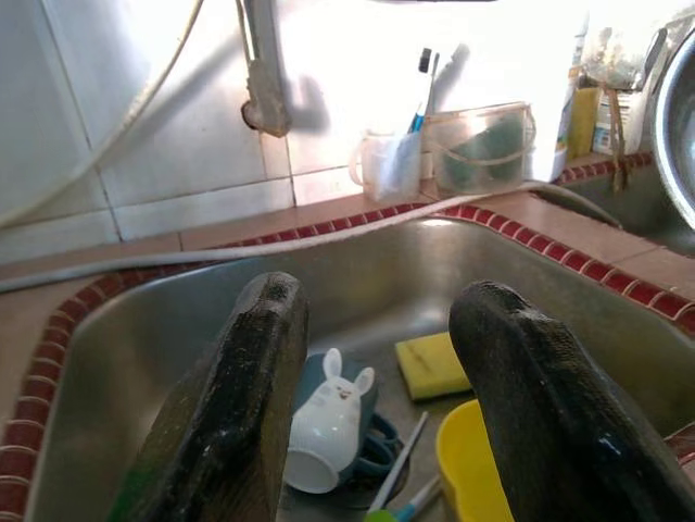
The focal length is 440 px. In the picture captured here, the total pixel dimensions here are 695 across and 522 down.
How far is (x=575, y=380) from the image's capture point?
0.211 feet

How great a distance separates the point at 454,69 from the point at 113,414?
0.519 m

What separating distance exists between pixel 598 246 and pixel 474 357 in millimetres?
356

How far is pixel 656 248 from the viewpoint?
38.1cm

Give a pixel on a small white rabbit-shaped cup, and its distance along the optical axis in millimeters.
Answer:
(326, 419), 354 millimeters

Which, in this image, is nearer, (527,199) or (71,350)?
(71,350)

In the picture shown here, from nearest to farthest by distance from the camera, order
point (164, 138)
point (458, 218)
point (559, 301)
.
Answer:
point (559, 301)
point (164, 138)
point (458, 218)

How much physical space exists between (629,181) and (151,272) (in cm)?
64.0

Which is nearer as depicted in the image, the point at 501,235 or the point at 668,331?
the point at 668,331

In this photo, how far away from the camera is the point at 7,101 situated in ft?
1.238

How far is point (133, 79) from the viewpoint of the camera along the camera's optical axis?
408 millimetres

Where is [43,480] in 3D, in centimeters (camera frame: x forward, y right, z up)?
(22.1, -15.6, -11.2)

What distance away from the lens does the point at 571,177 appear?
586 millimetres

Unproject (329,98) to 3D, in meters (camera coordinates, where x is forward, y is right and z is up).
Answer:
(0.494, -0.025, 0.182)

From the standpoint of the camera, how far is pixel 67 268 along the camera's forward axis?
1.272 feet

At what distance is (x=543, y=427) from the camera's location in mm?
65

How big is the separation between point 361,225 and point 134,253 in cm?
23.1

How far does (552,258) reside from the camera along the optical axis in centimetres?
39.3
